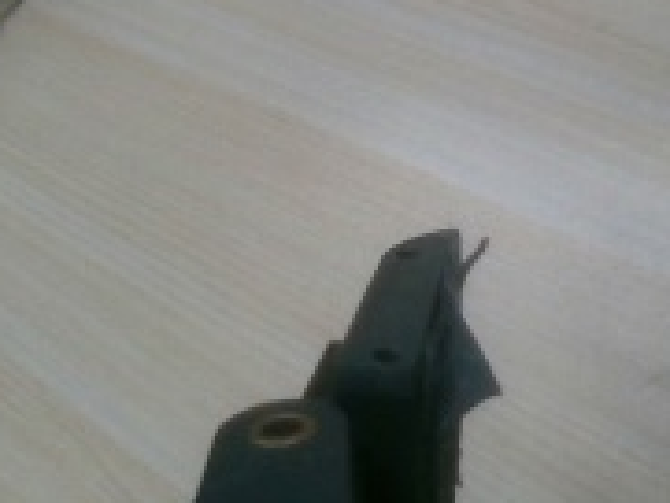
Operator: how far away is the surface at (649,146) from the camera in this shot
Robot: 15.3 centimetres
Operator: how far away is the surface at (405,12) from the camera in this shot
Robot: 19.7 centimetres
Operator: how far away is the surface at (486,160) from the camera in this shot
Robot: 17.1 centimetres
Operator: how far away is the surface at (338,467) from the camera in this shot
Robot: 6.7 centimetres
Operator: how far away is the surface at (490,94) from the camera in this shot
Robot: 17.7 centimetres
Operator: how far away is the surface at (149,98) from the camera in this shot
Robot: 22.9 centimetres
